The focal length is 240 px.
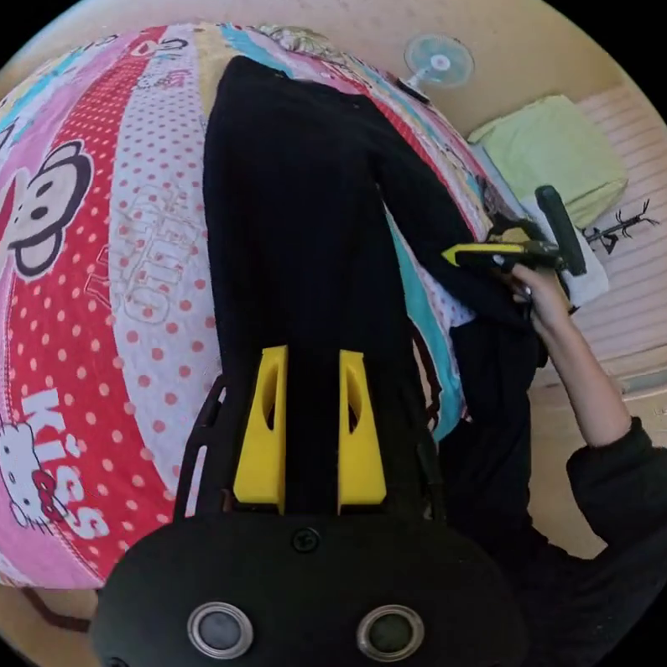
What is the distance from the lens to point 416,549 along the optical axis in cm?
4.0

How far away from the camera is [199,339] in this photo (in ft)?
0.578

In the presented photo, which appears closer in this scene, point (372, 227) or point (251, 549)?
point (251, 549)

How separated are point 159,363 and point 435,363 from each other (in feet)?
1.071

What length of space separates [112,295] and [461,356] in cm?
44.9

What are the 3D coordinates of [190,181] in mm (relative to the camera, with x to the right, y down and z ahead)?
(-159, -180, 211)

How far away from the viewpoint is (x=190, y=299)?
7.14 inches

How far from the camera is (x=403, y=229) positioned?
34.8 centimetres

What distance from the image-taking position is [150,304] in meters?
0.163

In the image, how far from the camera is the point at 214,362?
178mm

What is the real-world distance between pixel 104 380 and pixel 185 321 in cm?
8.5

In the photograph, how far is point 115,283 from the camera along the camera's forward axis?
151 mm

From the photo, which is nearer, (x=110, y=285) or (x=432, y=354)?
(x=110, y=285)

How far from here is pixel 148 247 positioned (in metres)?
0.174

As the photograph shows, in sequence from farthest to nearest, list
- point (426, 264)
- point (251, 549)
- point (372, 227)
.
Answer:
point (426, 264) > point (372, 227) > point (251, 549)

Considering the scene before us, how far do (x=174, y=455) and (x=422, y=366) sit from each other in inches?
11.50

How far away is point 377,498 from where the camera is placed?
5.8cm

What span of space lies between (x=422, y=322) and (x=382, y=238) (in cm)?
12.7

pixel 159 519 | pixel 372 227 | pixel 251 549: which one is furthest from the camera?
pixel 372 227

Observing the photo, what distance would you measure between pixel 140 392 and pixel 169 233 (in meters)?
0.152

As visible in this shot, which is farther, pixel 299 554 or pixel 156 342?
pixel 156 342

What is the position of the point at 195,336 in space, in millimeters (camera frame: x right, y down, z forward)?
(-113, 0, 175)

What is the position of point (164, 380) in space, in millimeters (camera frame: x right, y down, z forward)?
(-132, 34, 153)
